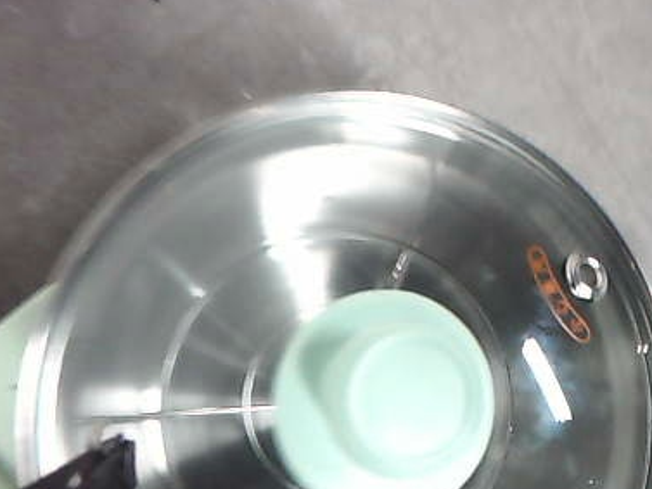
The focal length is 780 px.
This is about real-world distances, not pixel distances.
How far does the spot at pixel x=517, y=59 sit from the spot at pixel x=569, y=323? Answer: 8.0 inches
Depth reading at the spot at pixel x=130, y=330? Answer: 8.0 inches
If I'm looking through this camera, how far away is the spot at pixel x=294, y=199? Answer: 8.5 inches
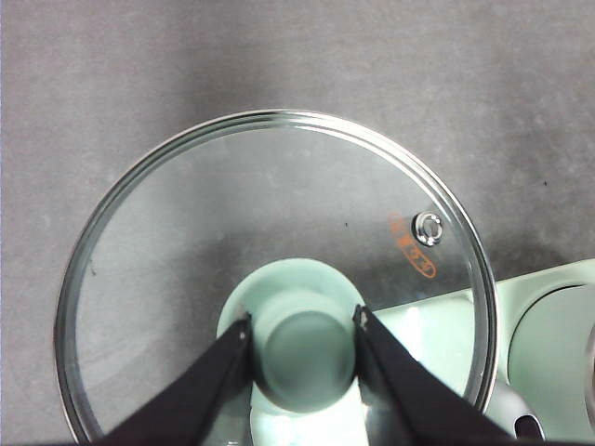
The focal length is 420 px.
How far does the spot at pixel x=480, y=419 sit from the spot at pixel x=539, y=241? Answer: 16.6 inches
Depth reading at the spot at pixel x=480, y=419? Answer: 2.8 inches
If I'm looking through this camera, how far away is the spot at pixel x=539, y=241? Answer: 17.1 inches
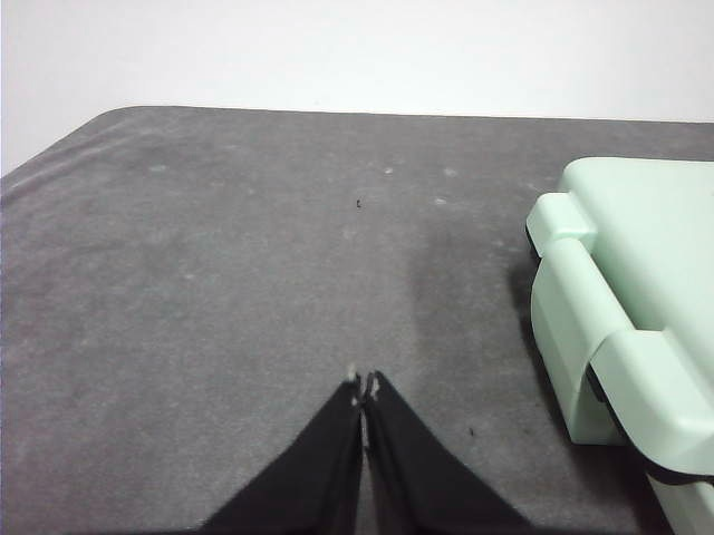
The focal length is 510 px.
How far does the dark grey felt-like tabletop at x=247, y=279 sit from the spot at pixel x=642, y=255? Answer: 9.6 inches
Depth reading at the spot at pixel x=600, y=312? Answer: 8.6 inches
If I'm looking through this camera, how far away is the dark grey felt-like tabletop at x=247, y=279? Answer: 14.1 inches
